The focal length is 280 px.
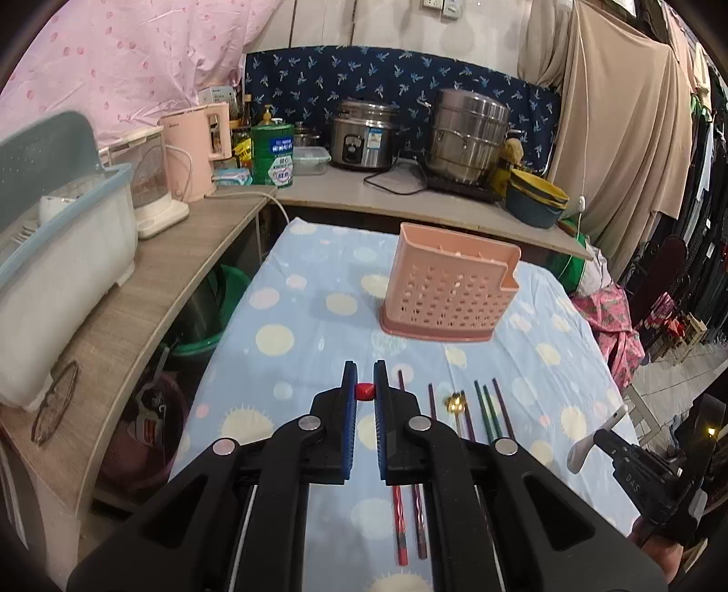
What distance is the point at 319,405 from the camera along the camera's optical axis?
89mm

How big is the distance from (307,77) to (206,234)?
3.066ft

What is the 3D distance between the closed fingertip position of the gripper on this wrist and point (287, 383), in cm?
22.0

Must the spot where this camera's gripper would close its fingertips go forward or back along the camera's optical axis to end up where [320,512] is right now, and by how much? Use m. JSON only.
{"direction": "forward", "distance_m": 0.079}

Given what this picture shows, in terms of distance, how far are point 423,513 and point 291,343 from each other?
266 millimetres

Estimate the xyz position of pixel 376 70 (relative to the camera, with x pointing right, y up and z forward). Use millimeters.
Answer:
(47, 932, 887)

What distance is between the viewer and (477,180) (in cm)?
85.7

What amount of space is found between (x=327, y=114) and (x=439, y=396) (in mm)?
1203

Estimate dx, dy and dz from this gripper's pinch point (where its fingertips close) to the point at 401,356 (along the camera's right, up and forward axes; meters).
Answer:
(0.051, -0.048, 0.242)

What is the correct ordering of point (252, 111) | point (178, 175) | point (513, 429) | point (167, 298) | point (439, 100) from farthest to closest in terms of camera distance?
1. point (252, 111)
2. point (439, 100)
3. point (178, 175)
4. point (167, 298)
5. point (513, 429)

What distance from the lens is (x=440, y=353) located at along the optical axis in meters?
0.385

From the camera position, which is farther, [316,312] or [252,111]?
[252,111]

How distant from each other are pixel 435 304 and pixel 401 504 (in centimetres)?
24.9

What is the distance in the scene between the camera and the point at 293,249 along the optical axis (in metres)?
0.528

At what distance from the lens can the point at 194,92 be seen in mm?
689

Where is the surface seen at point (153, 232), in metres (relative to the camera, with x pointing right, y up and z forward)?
(-0.431, 0.128, 0.441)

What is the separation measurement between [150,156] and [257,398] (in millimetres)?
540

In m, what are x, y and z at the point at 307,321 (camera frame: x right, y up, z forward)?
(-0.082, -0.037, 0.393)

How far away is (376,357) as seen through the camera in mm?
366

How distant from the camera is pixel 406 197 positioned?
0.795 m

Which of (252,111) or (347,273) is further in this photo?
(252,111)

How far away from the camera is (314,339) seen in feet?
1.223

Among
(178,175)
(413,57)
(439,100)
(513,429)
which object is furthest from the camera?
(413,57)

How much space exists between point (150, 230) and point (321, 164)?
0.579m

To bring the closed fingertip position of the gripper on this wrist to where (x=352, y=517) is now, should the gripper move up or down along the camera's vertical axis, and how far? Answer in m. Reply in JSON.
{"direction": "down", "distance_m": 0.181}

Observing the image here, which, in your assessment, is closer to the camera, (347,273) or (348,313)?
(348,313)

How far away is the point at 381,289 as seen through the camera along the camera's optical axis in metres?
0.472
